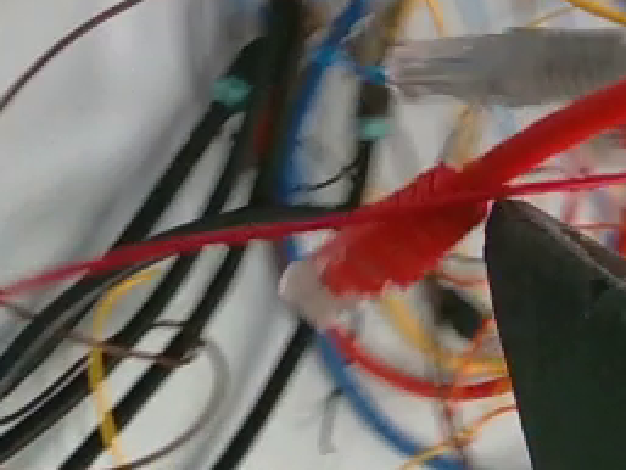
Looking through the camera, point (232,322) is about 29.5 centimetres away.
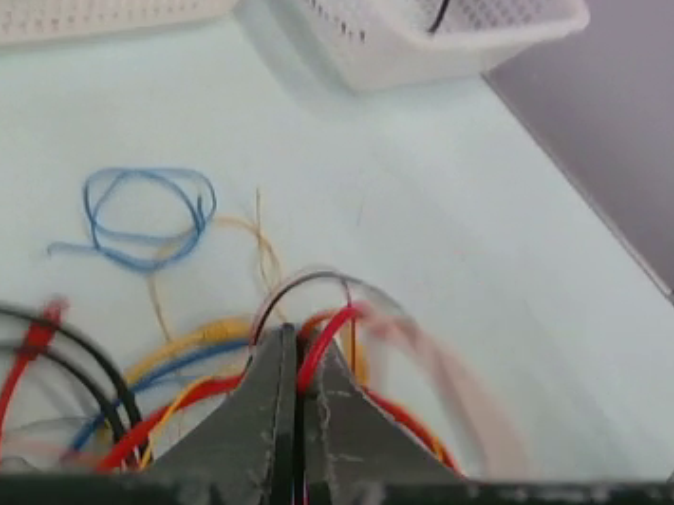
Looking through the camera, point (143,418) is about 40.7 centimetres away.
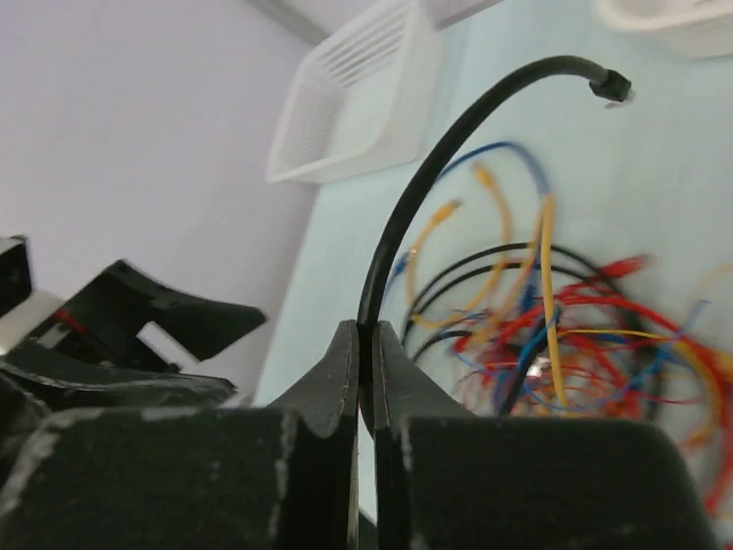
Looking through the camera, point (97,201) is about 70.8 centimetres away.
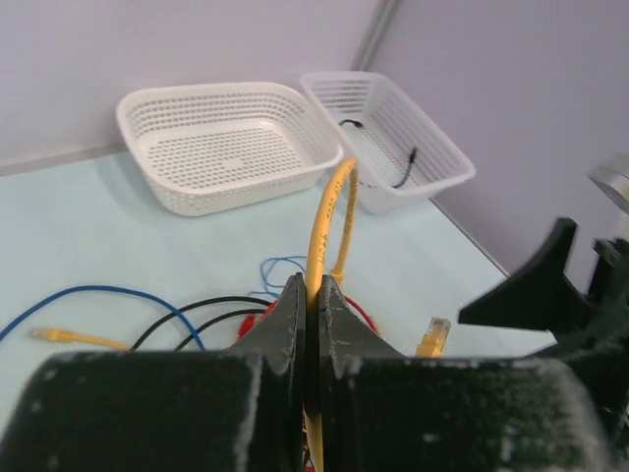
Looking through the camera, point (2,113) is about 50.9 centimetres away.
